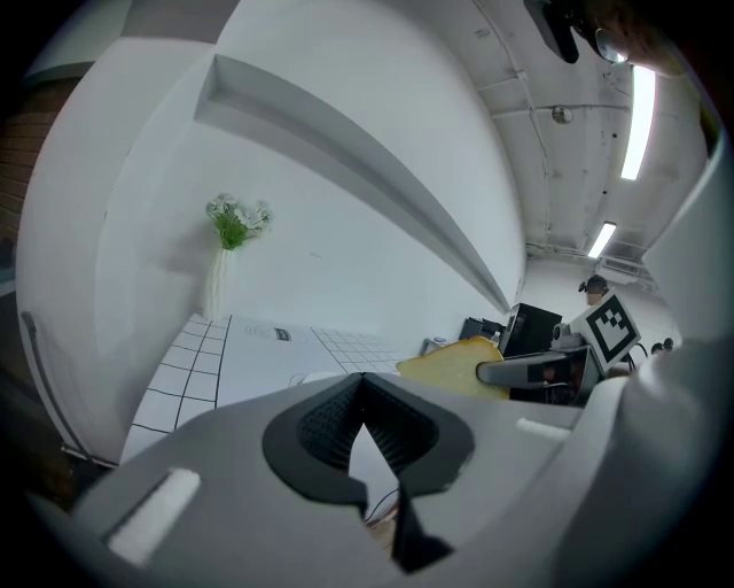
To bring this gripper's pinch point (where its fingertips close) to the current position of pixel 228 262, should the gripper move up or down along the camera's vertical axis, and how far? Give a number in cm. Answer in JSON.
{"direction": "up", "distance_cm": 13.1}

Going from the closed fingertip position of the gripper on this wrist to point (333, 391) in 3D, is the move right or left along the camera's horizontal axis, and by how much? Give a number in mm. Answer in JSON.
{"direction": "left", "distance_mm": 24}

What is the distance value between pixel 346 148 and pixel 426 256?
67.7 cm

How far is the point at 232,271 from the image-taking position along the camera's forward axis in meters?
0.415

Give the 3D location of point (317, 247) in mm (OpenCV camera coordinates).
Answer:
(-174, -157, 598)

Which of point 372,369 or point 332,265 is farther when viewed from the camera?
point 332,265

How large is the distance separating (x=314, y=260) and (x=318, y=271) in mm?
45

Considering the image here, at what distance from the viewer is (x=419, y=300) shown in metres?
1.008

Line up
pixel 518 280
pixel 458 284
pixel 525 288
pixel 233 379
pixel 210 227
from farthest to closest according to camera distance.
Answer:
pixel 525 288, pixel 518 280, pixel 458 284, pixel 210 227, pixel 233 379

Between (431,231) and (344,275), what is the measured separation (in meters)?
0.597

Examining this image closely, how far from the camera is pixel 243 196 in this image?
16.62 inches

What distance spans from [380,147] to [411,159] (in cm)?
14.4

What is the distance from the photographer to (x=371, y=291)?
2.571 ft

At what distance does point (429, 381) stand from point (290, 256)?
54.0 centimetres

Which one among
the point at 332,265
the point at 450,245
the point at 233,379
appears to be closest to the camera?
the point at 233,379

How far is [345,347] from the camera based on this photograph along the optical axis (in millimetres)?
594

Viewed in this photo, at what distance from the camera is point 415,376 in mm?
217

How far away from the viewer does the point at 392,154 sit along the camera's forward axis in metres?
0.509

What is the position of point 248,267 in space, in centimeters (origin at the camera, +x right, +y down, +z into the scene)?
(-37.1, -7.6, 48.4)

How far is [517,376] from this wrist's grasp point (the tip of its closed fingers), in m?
0.153

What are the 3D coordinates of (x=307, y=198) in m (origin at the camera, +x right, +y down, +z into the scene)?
(-0.197, -0.318, 0.535)

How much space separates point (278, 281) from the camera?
54.9 centimetres

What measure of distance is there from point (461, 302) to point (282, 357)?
4.703 ft

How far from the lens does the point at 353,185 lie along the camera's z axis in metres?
0.614

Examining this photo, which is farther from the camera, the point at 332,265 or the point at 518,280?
the point at 518,280

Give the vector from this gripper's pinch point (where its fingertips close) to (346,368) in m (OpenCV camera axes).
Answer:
(-0.059, 0.156, 0.337)

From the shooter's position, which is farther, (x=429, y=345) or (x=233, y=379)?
(x=429, y=345)
